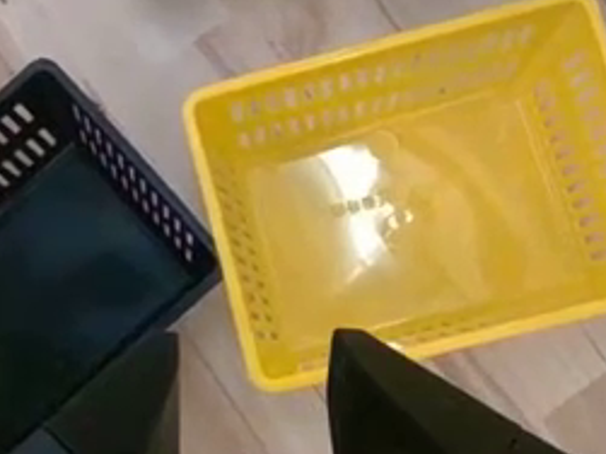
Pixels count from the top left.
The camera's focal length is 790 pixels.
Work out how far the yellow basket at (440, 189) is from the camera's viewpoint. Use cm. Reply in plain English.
The z-distance from the camera to the yellow basket at (440, 189) is 34.3 centimeters.
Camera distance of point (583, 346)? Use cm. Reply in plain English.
From the viewpoint of this photo, point (583, 346) is 33.2 centimeters away.
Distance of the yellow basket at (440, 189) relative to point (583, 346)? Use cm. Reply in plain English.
The direct distance between point (583, 346) and the yellow basket at (440, 189) works out to 8.4 centimeters.
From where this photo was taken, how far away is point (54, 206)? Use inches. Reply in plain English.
The z-distance from the camera to point (54, 206) is 13.3 inches.
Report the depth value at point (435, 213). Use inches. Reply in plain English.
From the viewpoint of this photo, point (435, 213) is 13.4 inches away.
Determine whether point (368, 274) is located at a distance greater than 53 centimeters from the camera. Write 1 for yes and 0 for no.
0
